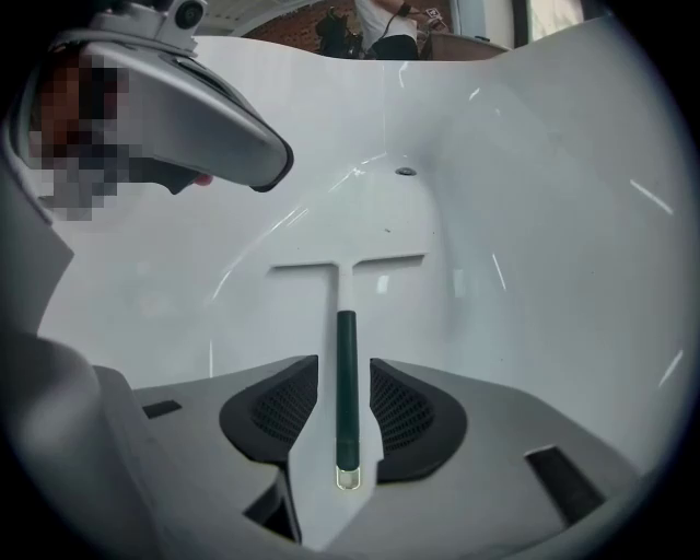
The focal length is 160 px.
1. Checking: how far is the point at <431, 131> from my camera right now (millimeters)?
381 millimeters
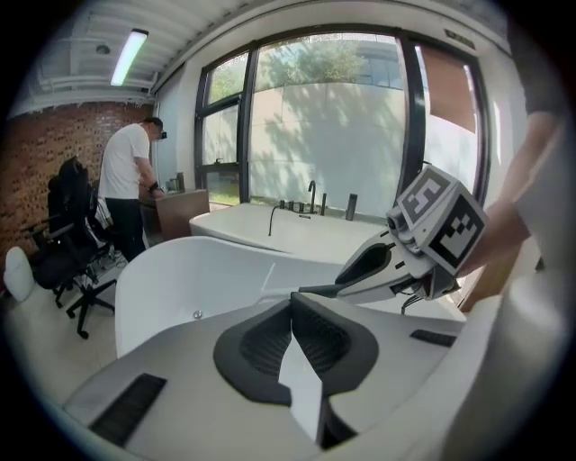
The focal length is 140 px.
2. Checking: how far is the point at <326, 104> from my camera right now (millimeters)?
1017 millimeters
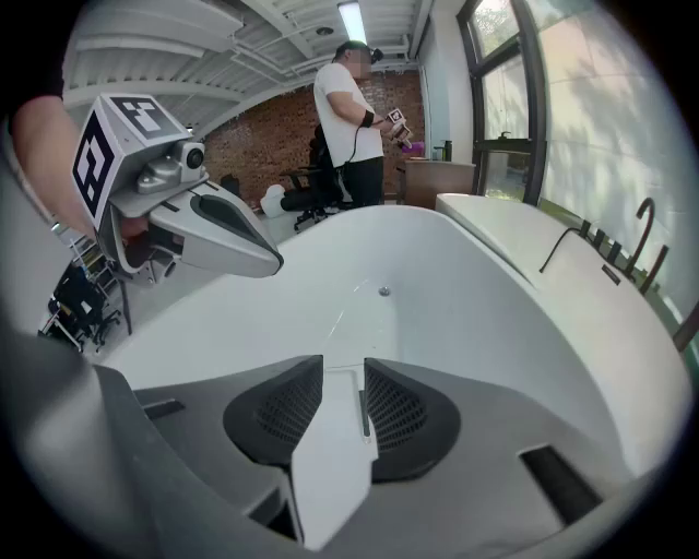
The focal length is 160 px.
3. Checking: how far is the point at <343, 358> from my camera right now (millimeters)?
613 millimeters
